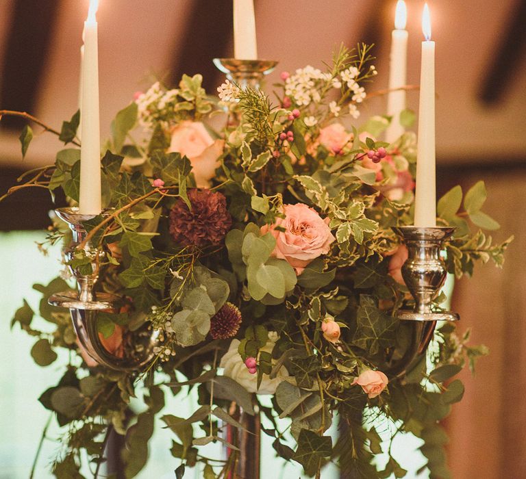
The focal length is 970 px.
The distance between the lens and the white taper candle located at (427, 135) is 100.9 centimetres.
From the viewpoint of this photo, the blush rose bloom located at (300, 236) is 99.6 centimetres away.
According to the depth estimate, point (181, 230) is 100.7 centimetres from the camera.
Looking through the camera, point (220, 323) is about 101.7 centimetres away.
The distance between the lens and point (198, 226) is 100.6 centimetres.
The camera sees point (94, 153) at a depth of 99.1 centimetres.
